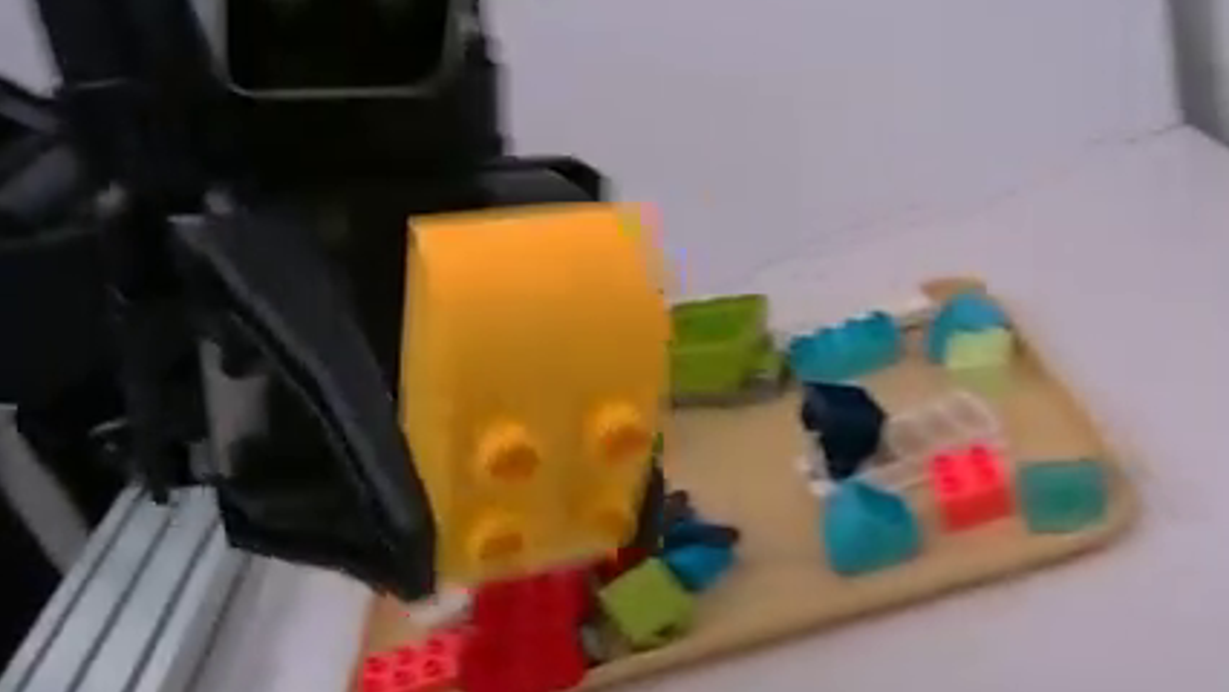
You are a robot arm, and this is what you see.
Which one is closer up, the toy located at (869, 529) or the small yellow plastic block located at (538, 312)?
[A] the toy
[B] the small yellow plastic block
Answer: [B]
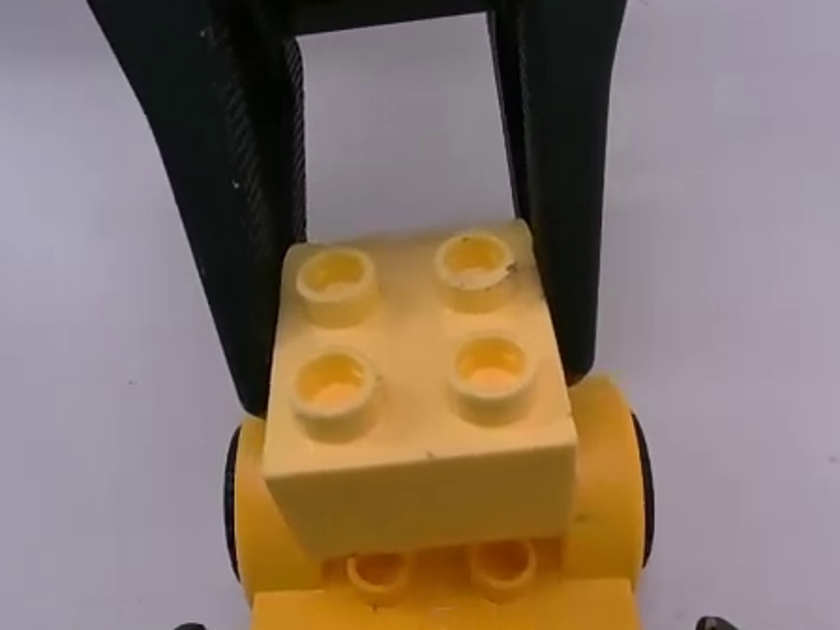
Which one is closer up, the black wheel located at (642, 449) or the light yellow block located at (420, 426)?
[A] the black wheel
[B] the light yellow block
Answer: [B]
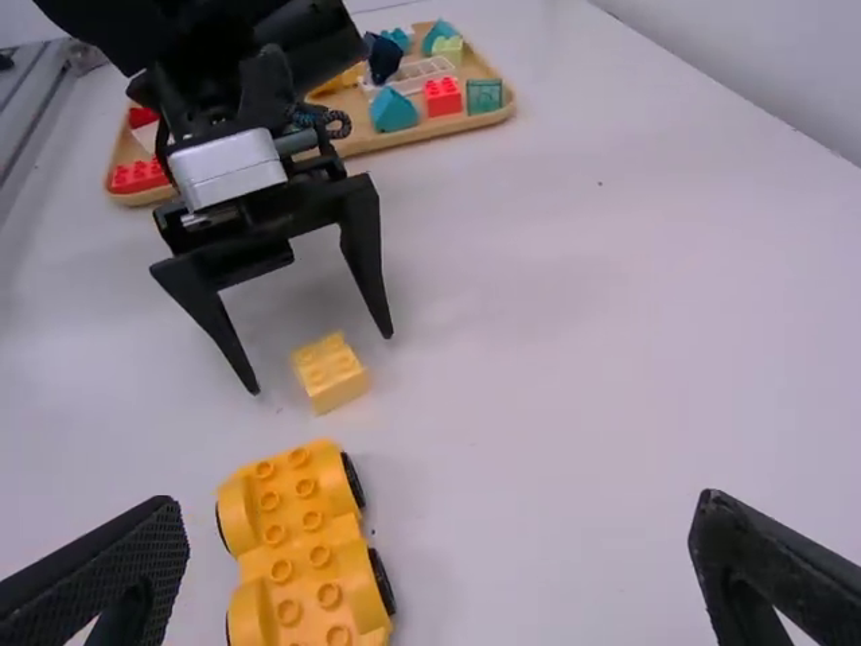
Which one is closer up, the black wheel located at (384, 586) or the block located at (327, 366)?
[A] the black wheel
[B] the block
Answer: [A]
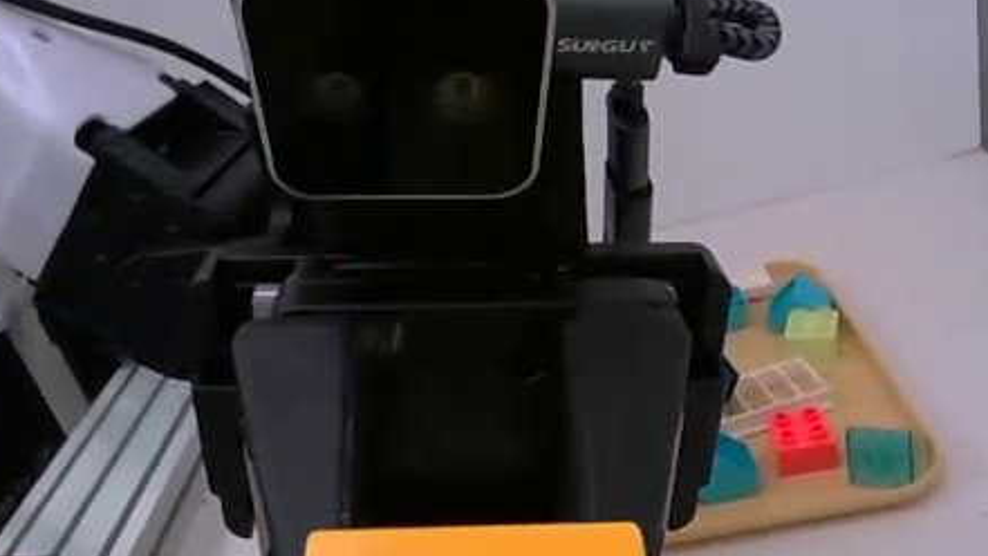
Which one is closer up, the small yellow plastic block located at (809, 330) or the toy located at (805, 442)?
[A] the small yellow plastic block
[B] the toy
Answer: [B]
